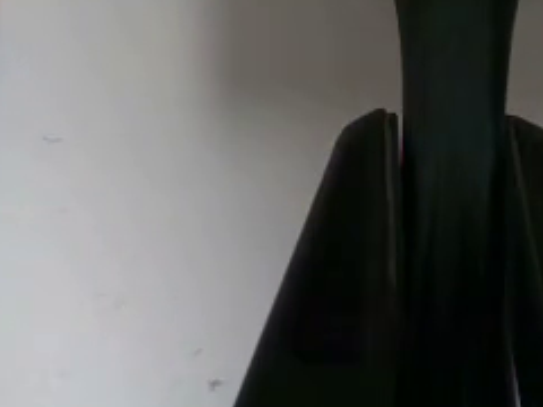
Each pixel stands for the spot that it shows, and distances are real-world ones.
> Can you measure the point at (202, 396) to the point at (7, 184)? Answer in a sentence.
That's roughly 7.4 centimetres.
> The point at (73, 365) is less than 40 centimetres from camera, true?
Yes
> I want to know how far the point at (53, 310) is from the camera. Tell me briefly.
20.7 centimetres or so.
